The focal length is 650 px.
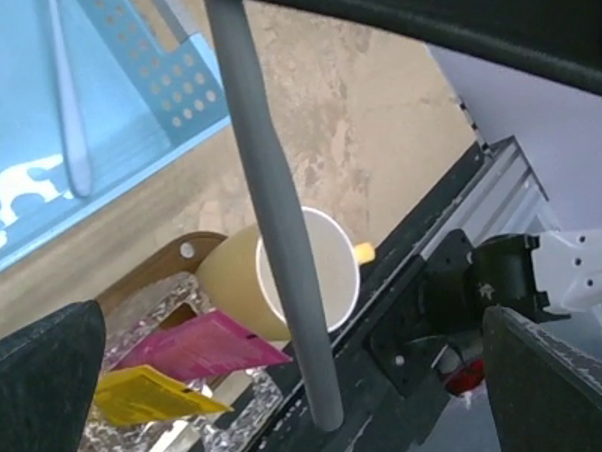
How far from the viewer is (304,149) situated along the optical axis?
23.91 inches

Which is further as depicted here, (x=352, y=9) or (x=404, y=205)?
(x=404, y=205)

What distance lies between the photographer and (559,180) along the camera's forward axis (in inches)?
32.45

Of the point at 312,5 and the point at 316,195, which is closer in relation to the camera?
the point at 312,5

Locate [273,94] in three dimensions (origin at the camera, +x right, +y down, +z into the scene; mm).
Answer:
(-25, -122, 599)

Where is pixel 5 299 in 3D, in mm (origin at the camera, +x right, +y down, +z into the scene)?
(-185, 46, 414)

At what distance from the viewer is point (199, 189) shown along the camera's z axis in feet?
1.72

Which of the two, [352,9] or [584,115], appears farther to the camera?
[584,115]

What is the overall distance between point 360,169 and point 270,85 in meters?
0.12

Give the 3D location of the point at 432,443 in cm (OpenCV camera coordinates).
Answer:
(12.4, 20.3, 60.8)

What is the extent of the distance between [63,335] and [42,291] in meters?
0.33

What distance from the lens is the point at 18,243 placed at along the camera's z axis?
0.42 meters

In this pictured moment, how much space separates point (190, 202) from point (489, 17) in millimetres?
430

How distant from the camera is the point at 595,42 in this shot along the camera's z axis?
0.346 feet

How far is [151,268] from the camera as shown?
1.485 ft

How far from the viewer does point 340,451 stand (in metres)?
0.54

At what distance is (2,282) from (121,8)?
0.685 feet

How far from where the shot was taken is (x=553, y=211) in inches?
33.53

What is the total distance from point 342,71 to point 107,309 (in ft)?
1.20

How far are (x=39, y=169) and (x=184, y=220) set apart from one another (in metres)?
0.11

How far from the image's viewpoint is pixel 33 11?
1.541ft

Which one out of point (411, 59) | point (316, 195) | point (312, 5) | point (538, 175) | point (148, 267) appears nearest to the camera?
point (312, 5)

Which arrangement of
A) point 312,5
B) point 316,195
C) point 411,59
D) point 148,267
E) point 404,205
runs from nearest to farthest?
point 312,5, point 148,267, point 316,195, point 404,205, point 411,59
